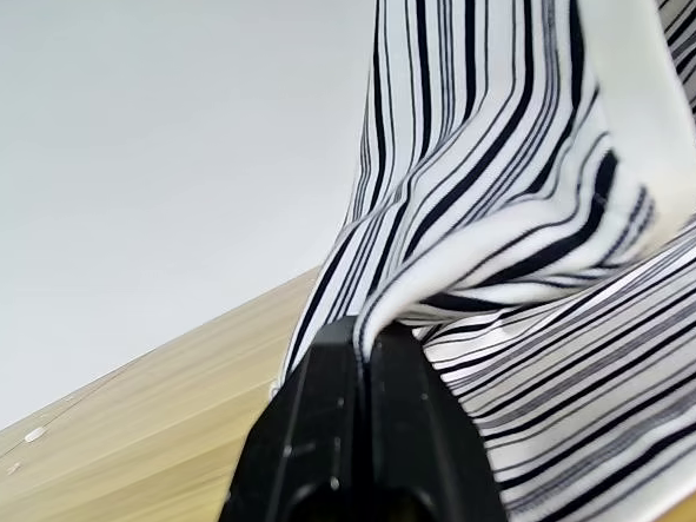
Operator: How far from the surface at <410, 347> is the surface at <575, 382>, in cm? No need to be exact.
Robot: 8
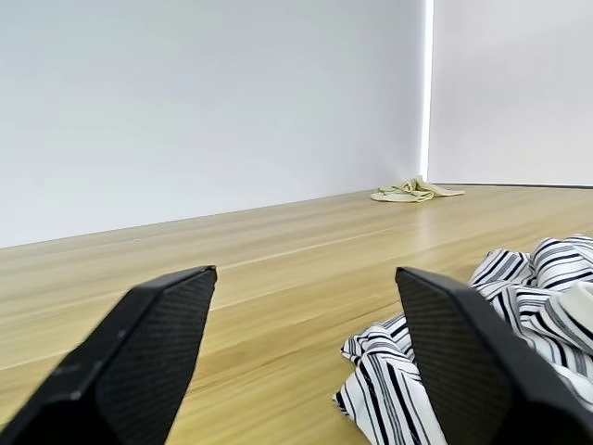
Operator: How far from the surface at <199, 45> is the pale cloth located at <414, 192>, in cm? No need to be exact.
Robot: 67
